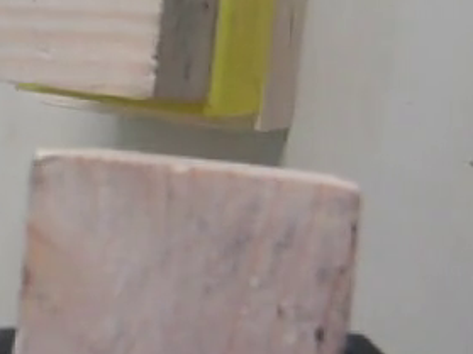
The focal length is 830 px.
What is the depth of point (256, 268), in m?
0.097
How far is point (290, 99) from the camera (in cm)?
33.8
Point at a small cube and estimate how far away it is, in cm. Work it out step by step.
Location: (187, 297)
Endpoints: (20, 313), (343, 348)
Size in the image = √((343 − 20)² + (348 − 313)²) = 325 px
True size ≈ 3.8 cm
Distance from the camera = focal length × true size / size in the image = 830 × 3.8 / 325 = 9.7 cm
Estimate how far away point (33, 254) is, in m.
0.099
